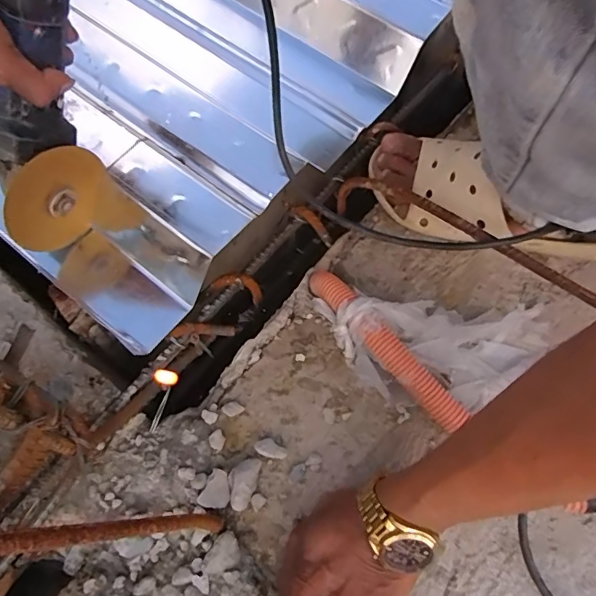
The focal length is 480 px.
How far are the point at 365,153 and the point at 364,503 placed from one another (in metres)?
0.368

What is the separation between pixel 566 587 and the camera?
0.361m

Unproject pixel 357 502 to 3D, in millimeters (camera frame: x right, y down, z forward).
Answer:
(45, 153, 357)

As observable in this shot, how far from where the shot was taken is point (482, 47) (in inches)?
8.14

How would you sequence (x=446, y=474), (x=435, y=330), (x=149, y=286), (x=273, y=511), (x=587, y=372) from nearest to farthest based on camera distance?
1. (x=587, y=372)
2. (x=446, y=474)
3. (x=273, y=511)
4. (x=435, y=330)
5. (x=149, y=286)

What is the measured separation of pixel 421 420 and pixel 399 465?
44 mm

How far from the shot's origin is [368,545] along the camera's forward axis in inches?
13.31

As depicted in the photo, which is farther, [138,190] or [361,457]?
[138,190]

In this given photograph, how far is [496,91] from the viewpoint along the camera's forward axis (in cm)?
22.3

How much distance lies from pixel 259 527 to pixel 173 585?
0.254 feet

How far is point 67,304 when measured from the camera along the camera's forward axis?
459 millimetres

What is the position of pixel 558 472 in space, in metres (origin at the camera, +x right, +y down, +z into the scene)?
(0.118, 0.079, 0.217)

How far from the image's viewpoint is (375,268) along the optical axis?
48.7 cm

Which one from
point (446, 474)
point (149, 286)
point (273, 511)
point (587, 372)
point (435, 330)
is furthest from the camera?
point (149, 286)

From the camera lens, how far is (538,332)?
44.4 cm

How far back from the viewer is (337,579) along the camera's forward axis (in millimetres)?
322

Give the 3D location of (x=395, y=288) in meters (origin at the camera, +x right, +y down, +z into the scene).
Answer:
(0.095, -0.009, 0.473)

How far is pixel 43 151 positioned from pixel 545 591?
51.8 cm

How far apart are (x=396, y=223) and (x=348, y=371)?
0.171 m

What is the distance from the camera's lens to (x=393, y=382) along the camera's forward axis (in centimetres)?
43.0

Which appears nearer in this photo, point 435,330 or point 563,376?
point 563,376

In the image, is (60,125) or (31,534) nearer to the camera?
(31,534)

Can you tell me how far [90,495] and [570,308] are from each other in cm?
46.2
